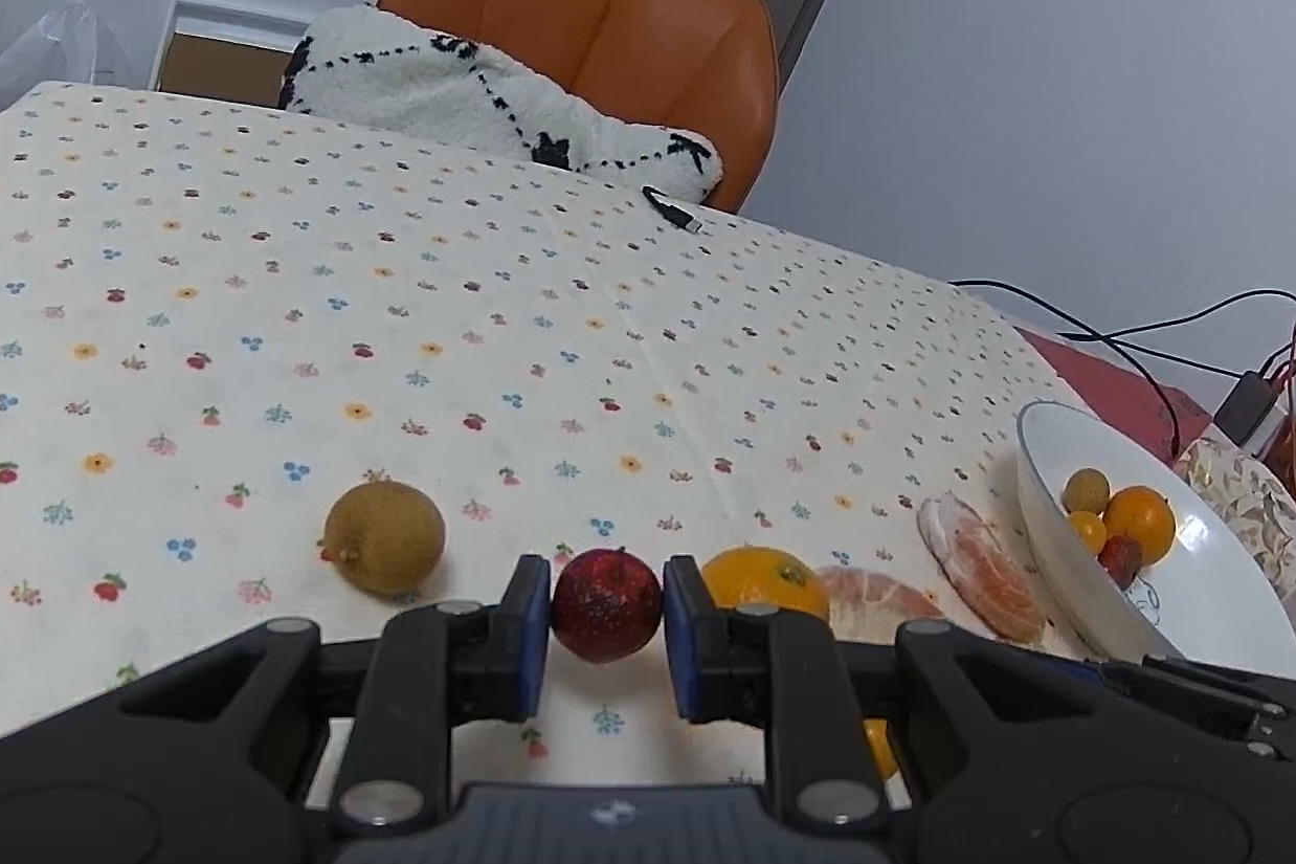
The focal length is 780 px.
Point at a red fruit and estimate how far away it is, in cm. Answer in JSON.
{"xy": [604, 614], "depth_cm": 14.3}
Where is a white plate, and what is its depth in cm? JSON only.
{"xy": [1203, 604], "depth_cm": 31.0}
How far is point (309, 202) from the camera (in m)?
0.314
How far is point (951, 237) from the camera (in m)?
1.239
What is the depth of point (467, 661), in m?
0.101
